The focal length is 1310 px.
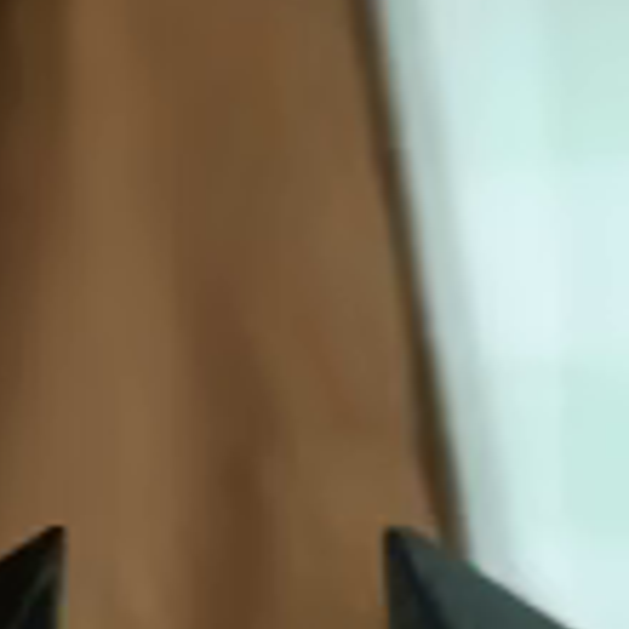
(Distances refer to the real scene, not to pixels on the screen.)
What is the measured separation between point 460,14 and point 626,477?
9.5cm

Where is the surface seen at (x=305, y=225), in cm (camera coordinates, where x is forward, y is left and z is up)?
(28.6, 0.2, 1.9)

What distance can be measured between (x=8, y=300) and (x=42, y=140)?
0.138ft

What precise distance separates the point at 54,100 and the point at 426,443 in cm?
12.1

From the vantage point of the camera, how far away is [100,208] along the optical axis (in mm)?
312

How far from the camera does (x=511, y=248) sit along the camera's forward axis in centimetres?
26.1

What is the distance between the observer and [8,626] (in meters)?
0.155

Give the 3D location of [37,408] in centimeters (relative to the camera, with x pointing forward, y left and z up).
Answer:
(32.6, 7.0, -2.4)

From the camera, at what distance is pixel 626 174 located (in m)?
0.245

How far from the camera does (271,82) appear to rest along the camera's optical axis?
280 millimetres

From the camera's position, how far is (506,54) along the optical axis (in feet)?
0.824

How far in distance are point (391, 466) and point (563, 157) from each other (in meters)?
0.080

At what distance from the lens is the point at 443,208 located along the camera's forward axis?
267mm

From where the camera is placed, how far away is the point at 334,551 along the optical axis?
0.299m

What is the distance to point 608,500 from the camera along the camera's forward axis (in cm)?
26.4

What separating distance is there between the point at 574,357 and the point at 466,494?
42 millimetres

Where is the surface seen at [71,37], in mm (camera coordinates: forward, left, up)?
(307, 57, 66)
